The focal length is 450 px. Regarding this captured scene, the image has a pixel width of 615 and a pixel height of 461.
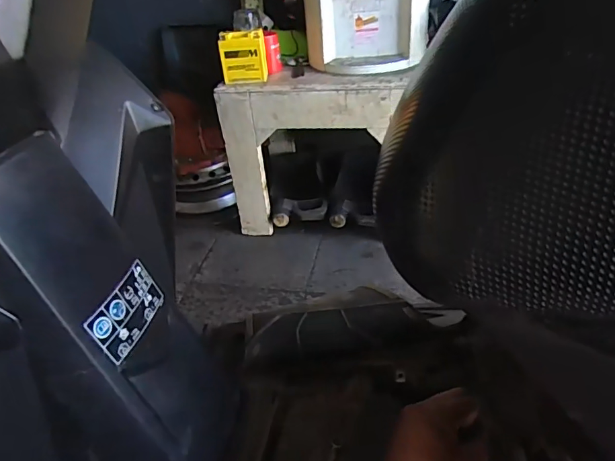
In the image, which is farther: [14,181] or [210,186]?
[210,186]

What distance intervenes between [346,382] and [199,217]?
35.81 inches

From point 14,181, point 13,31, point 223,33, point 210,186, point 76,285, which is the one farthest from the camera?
point 210,186

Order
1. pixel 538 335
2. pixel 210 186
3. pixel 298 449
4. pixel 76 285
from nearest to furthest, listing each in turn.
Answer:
pixel 538 335
pixel 76 285
pixel 298 449
pixel 210 186

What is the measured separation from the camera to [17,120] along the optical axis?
301mm

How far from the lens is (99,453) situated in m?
0.377

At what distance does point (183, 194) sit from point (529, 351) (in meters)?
1.152

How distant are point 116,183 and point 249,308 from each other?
665mm

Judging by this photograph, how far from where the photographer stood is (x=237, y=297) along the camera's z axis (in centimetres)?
106.5

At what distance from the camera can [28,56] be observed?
28.9cm

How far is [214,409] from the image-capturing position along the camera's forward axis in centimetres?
45.9

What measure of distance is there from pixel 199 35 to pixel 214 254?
2.237 ft

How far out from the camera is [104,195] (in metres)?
0.406

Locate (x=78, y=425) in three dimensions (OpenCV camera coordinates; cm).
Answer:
(-18.5, 15.8, 36.5)

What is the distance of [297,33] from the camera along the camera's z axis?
116.5 centimetres

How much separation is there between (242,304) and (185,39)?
83.9 centimetres

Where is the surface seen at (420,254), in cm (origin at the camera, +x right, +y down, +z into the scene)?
(5.2, 1.1, 20.6)

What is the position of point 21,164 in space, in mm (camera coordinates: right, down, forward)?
(-197, -46, 312)

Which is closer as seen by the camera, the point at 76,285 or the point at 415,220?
the point at 415,220

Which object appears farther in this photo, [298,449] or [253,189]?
[253,189]

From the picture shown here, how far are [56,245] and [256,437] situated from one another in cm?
28.8

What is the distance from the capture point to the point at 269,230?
1.245 metres

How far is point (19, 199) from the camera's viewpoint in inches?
12.10
